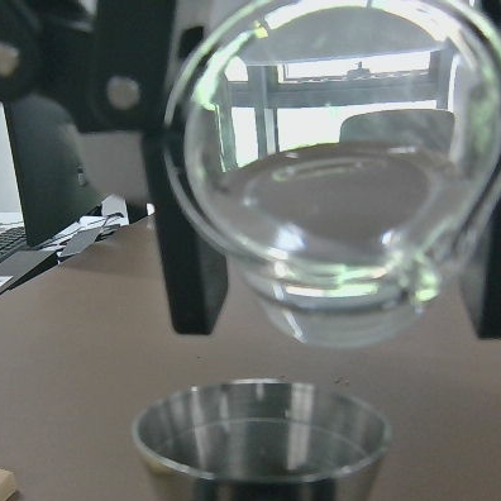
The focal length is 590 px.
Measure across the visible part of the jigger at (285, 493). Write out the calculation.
Actual size ≈ 4.0 cm
Opposite edges: (156, 493), (367, 493)
Apparent size = 367 − 156 = 211 px
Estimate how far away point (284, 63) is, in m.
0.098
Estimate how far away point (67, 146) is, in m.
1.009
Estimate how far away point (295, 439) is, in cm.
18.3
